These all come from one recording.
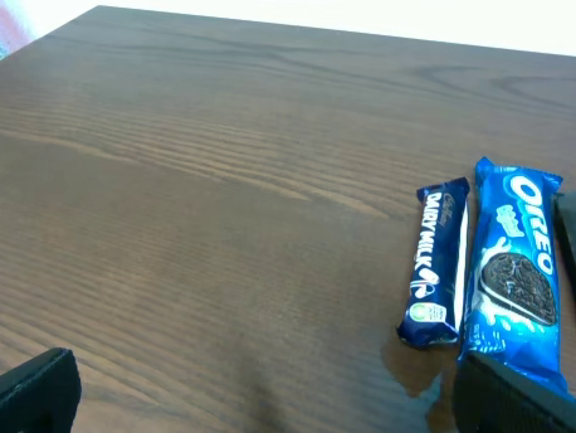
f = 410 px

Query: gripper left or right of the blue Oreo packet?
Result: Left
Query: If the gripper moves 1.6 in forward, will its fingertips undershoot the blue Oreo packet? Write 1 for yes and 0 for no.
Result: 1
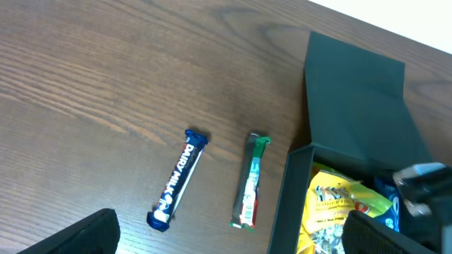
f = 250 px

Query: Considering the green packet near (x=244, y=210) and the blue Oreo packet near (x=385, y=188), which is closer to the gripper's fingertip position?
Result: The green packet
